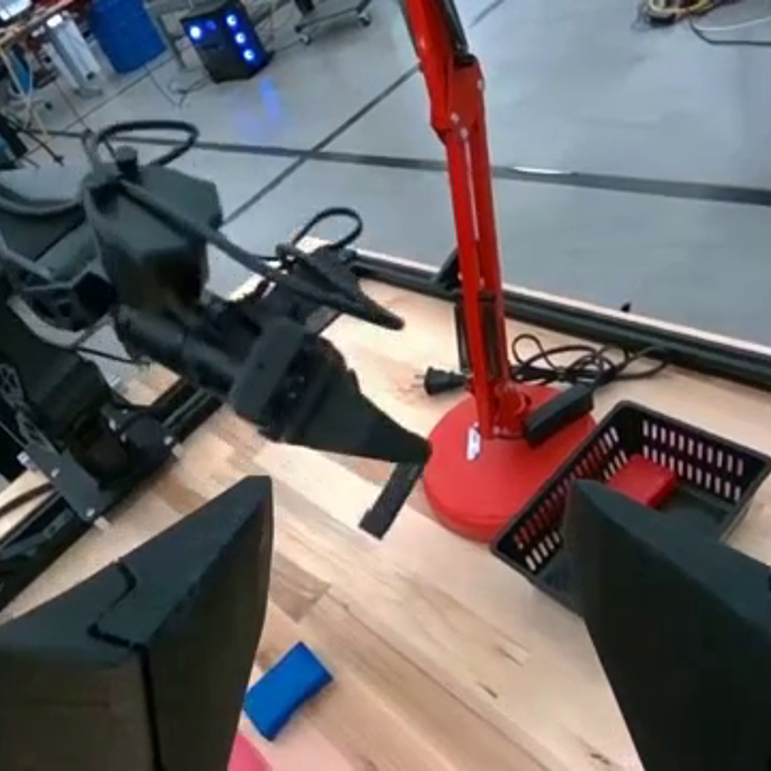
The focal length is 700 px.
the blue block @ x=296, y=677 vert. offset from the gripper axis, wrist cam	31.4 cm down
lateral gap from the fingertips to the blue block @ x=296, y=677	5.5 cm left
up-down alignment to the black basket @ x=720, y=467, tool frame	16.0 cm down
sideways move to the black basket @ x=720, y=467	23.6 cm right
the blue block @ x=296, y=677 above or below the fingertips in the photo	below
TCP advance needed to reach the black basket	32.6 cm
